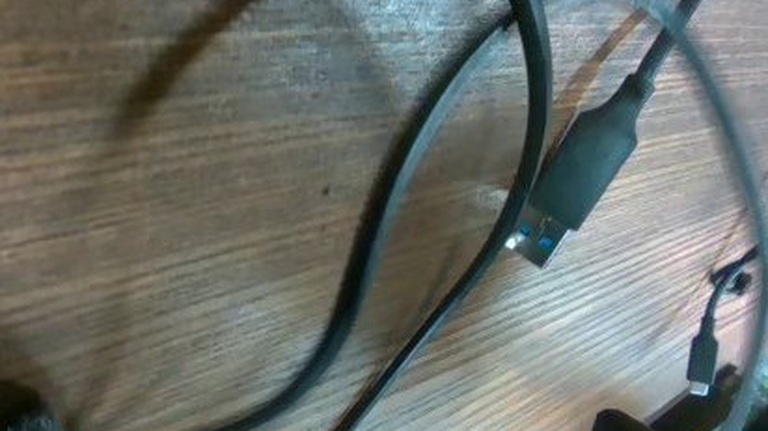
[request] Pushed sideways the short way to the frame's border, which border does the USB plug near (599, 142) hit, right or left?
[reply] Right
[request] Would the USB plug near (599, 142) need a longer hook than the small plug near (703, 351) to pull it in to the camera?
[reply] No
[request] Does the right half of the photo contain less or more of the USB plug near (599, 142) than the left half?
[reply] More
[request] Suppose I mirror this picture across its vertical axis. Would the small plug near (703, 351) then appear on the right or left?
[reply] Left
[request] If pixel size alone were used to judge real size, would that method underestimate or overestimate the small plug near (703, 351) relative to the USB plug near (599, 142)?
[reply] Underestimate
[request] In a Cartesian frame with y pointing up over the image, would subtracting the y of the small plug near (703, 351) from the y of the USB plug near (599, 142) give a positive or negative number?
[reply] Positive
